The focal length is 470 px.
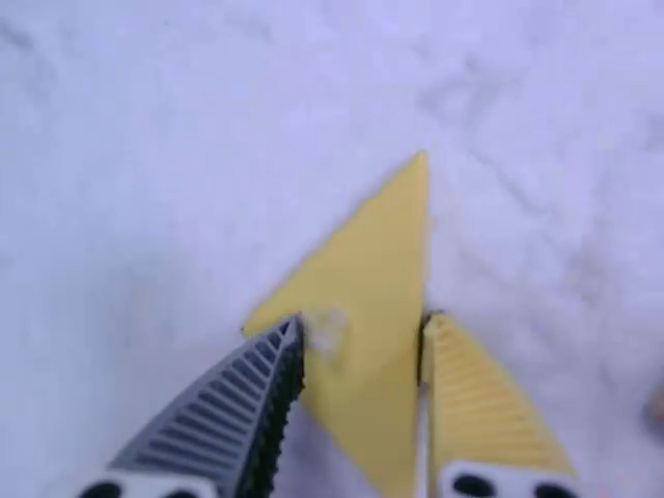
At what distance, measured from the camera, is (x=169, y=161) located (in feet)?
0.424

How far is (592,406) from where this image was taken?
0.121 metres

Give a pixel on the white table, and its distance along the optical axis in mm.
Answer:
[157,123], 128 mm

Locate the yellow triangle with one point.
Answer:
[369,259]

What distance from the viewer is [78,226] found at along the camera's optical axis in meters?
0.136

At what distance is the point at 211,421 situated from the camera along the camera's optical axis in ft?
0.298

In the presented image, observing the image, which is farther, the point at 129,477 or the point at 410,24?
the point at 410,24

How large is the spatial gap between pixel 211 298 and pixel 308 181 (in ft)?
0.143

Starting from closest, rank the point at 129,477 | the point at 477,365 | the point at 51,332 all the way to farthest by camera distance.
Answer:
the point at 129,477 < the point at 477,365 < the point at 51,332

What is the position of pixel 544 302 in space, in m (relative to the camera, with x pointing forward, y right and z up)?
(0.120, 0.057, -0.015)

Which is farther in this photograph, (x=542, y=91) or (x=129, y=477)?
(x=542, y=91)

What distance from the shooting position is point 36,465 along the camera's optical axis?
152 millimetres

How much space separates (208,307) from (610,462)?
0.115 m

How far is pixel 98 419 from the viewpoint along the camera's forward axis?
0.146 meters

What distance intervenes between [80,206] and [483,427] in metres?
0.118

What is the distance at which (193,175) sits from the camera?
0.129 meters

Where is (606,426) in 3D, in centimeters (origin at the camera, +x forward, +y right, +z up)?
(12.2, 7.3, -4.7)

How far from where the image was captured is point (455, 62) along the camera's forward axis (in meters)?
0.115

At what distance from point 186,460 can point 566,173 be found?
0.104 metres
